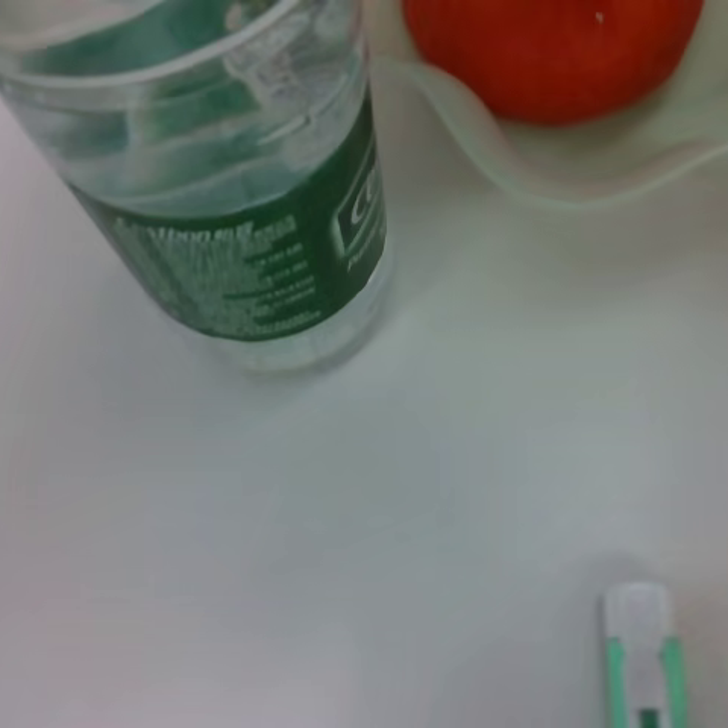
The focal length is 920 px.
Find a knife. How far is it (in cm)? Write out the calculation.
Location: (642, 652)
Endpoints: (605, 657), (682, 653)
Span in the image = √((682 - 605)² + (657 - 653)²) = 77 px
Real span ≈ 1.6 cm
Depth = focal length × real span / span in the image = 920 × 1.6 / 77 = 19.1 cm
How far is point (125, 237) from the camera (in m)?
0.165
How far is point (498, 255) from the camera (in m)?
0.243
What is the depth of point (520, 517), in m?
0.217
